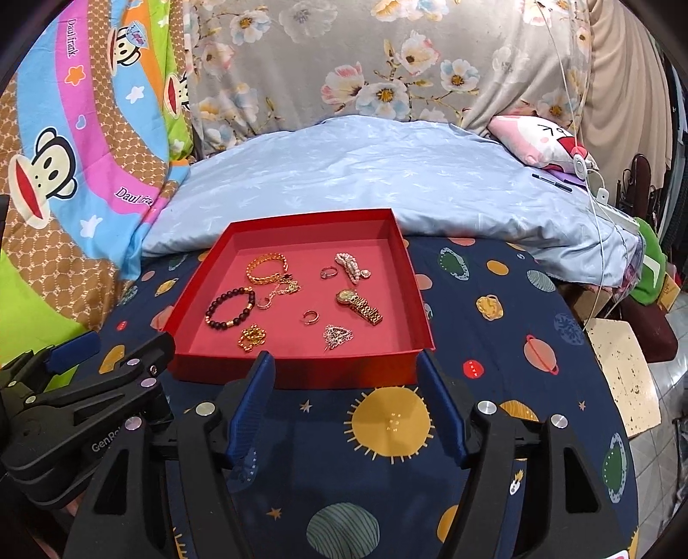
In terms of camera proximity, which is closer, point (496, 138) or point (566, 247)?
point (566, 247)

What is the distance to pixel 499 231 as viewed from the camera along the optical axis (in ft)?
1.214

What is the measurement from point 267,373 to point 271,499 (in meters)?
0.121

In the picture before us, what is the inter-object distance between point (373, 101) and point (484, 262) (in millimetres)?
903

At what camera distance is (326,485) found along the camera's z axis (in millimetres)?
150

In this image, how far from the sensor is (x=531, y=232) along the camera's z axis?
0.365 meters

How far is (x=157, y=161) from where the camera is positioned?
52.7 cm

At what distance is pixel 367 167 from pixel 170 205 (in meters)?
0.470

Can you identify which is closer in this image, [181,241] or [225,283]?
[225,283]

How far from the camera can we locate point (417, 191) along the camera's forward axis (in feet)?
1.460

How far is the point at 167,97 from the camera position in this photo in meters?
0.593

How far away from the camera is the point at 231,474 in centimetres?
15.3

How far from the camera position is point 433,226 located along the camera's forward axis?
37.4cm

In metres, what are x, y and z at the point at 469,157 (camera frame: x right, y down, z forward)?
(0.382, -0.408, 0.687)

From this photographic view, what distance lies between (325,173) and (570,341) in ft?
1.767

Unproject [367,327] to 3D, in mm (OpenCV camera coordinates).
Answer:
(22, 38, 260)
